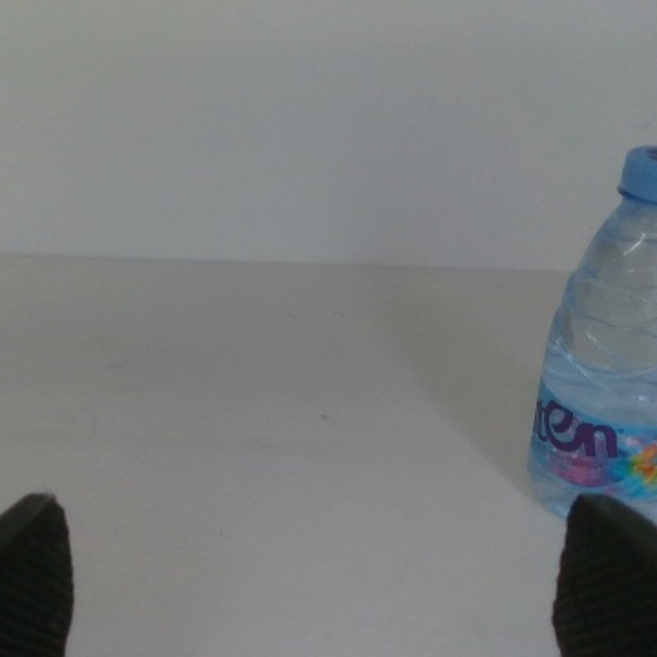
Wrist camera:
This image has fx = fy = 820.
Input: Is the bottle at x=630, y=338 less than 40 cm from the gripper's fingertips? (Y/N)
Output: Y
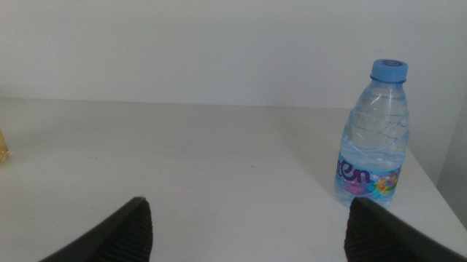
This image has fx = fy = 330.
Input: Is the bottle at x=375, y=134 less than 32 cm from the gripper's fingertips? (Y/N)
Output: Y
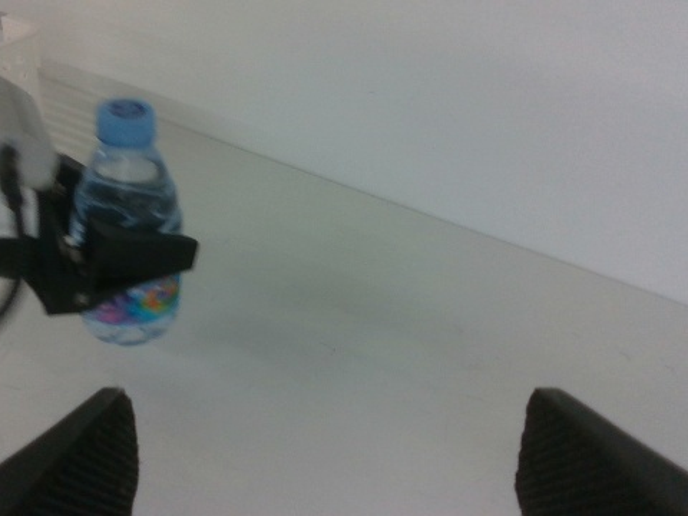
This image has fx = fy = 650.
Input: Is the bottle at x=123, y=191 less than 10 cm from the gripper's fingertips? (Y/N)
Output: N
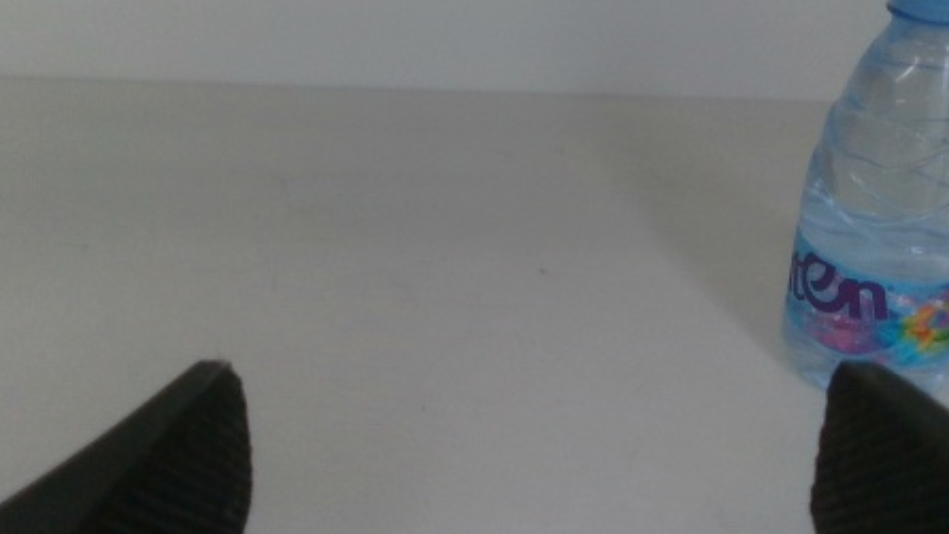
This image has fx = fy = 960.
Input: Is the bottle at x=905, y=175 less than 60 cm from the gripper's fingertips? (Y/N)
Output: Y
